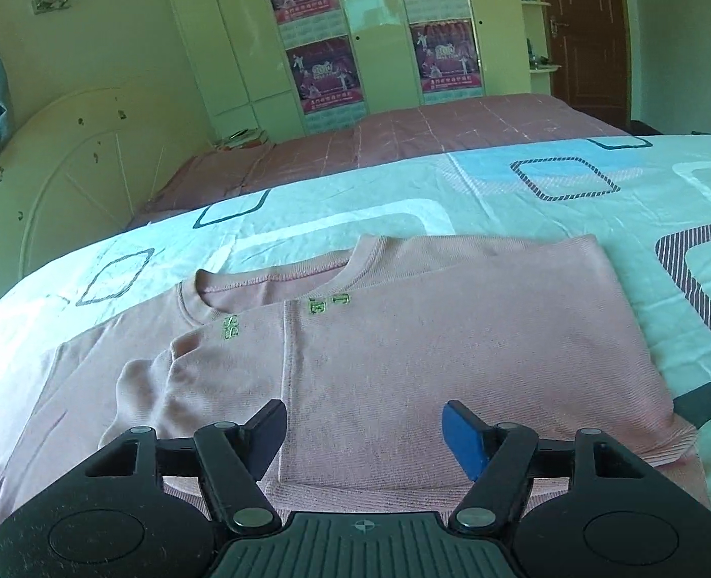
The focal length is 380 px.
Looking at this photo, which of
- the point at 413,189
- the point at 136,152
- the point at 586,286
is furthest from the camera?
the point at 136,152

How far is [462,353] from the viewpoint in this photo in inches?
8.35

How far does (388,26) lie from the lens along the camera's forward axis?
1.851 m

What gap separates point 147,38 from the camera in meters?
1.477

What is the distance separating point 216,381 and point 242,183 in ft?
4.563

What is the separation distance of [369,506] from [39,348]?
44.1cm

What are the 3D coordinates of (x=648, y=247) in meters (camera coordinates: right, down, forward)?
(0.246, -0.041, 0.250)

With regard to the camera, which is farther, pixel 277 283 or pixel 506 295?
pixel 277 283

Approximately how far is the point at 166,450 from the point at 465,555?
0.233 feet

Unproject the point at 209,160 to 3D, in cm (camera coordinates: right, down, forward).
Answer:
(-73.4, -65.5, 174.7)

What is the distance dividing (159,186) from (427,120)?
1.224 m

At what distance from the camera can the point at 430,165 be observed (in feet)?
1.454

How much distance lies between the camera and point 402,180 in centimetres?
42.7

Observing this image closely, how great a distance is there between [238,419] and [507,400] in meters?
0.156

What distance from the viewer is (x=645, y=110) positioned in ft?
7.426

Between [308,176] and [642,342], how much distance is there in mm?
1308

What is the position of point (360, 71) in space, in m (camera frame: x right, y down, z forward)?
(0.020, -1.322, 2.035)

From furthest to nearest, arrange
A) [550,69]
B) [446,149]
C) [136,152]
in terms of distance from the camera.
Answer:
[550,69]
[136,152]
[446,149]

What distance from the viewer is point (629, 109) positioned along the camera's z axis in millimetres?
2385

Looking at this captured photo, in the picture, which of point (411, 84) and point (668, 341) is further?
point (411, 84)

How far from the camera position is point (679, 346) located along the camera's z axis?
0.572 ft

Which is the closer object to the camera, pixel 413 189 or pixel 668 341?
pixel 668 341

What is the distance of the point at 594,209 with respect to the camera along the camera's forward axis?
11.97 inches
